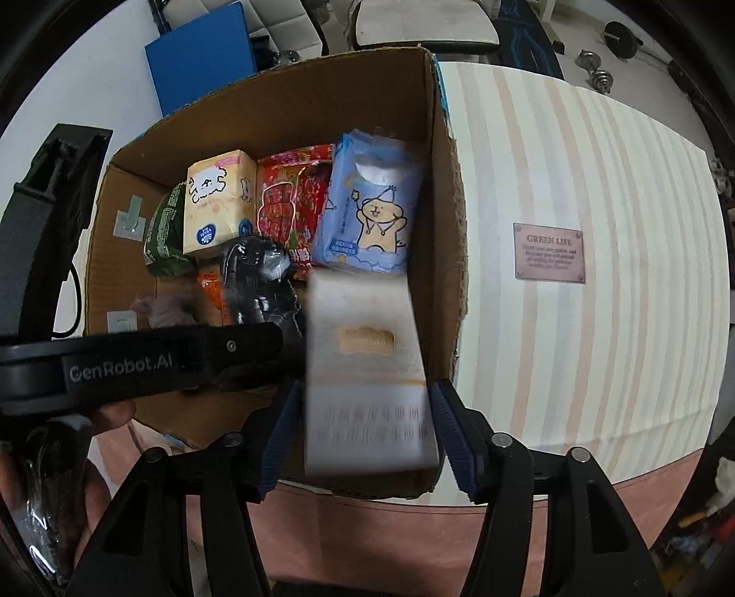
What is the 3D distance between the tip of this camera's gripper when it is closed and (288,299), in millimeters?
99

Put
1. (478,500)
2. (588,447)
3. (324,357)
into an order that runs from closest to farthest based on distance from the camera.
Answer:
(478,500) < (324,357) < (588,447)

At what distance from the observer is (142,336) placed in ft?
0.199

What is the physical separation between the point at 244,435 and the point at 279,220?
0.173 m

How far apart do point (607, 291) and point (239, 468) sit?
290mm

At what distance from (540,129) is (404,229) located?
184 millimetres

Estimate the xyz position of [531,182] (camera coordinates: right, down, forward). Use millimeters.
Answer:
(145, -113, 197)

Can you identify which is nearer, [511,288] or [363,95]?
[363,95]

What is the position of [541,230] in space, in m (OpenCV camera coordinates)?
(0.149, -0.068, 0.199)

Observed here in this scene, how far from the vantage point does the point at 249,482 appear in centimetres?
6.0

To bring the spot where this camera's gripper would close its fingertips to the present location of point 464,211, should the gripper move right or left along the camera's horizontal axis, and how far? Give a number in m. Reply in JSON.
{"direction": "right", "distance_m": 0.041}

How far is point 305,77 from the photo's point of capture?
0.137m

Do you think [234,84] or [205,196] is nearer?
[234,84]

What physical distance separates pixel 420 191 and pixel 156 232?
24.2cm

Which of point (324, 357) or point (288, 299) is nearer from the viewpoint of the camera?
point (324, 357)

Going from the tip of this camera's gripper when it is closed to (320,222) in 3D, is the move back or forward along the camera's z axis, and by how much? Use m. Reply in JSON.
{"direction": "forward", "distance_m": 0.057}

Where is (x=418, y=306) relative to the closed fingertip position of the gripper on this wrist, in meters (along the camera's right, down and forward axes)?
(0.039, -0.041, 0.084)

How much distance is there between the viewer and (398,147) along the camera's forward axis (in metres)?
0.180

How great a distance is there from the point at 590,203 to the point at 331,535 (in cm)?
44.0

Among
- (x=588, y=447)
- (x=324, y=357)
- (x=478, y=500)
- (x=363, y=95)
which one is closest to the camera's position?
(x=478, y=500)

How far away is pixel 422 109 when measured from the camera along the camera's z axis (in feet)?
0.551

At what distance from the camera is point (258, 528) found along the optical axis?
0.893ft

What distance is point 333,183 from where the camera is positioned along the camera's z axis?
0.186 meters

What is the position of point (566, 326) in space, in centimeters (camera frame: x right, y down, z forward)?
(17.2, 1.3, 19.8)

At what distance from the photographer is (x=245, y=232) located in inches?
8.70

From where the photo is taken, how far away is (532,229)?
200 mm

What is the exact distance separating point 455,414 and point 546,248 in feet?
0.613
